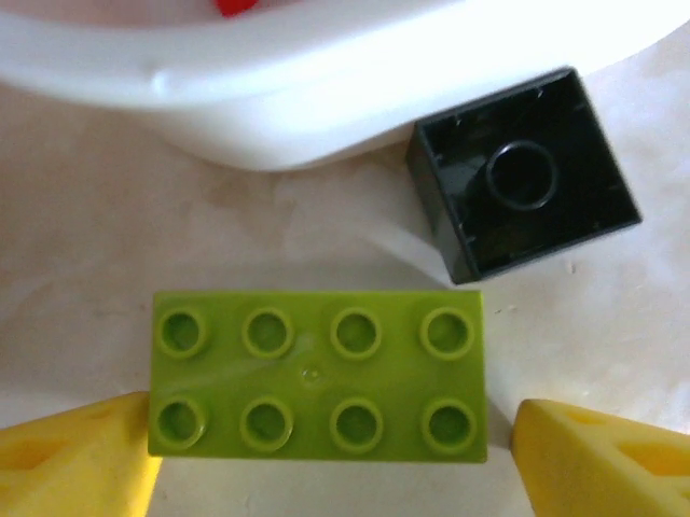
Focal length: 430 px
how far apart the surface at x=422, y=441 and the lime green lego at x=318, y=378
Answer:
22 millimeters
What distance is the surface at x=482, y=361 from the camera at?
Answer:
76 millimeters
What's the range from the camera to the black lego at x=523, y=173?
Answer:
79 millimeters
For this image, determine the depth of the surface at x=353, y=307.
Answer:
77 millimeters
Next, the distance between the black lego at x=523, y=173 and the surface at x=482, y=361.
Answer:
35 millimeters
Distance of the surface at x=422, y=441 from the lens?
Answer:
75 millimeters
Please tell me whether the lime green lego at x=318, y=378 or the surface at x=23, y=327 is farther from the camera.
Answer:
the surface at x=23, y=327
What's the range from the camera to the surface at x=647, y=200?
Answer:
97 millimeters
